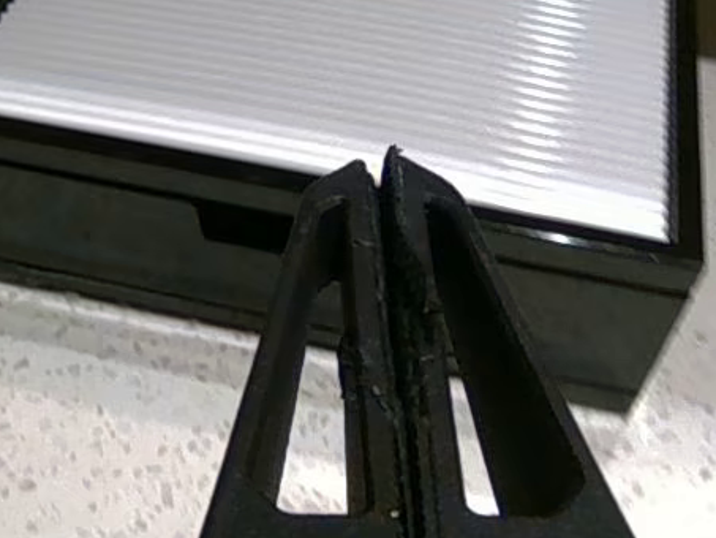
| closest to lens, the point at (577,219) or the point at (154,323) | point at (577,219) |
| the point at (565,215) range from camera (millimeters) | 261 |
| depth reading for the point at (51,424) (millimeters) | 286 |
| the point at (282,200) depth (millimeters) | 265 |
